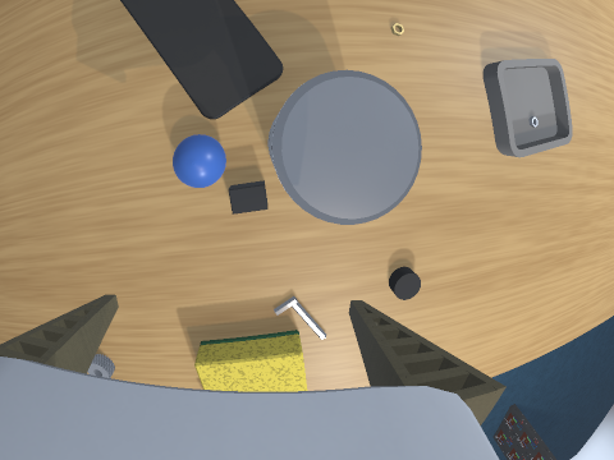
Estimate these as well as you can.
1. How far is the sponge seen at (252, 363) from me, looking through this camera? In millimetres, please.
approx. 251 millimetres
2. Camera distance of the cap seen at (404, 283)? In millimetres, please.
approx. 272 millimetres
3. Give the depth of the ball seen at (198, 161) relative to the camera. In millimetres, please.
approx. 195 millimetres
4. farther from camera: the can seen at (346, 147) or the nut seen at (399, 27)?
the nut
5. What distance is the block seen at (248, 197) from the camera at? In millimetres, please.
approx. 224 millimetres
